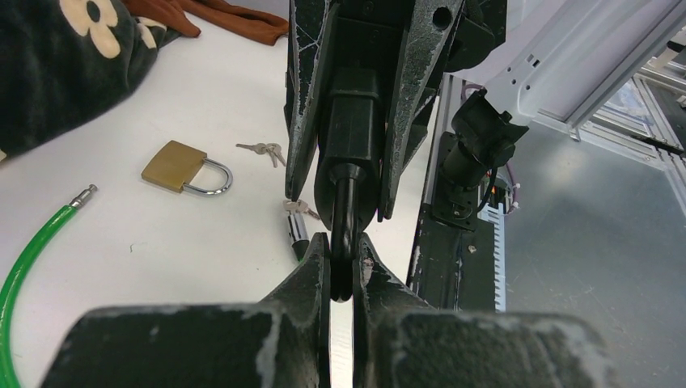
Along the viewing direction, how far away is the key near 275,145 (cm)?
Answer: Approx. 51.2 cm.
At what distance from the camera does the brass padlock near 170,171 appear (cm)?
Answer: Approx. 43.1 cm.
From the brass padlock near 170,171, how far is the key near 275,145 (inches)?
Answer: Approx. 5.8 in.
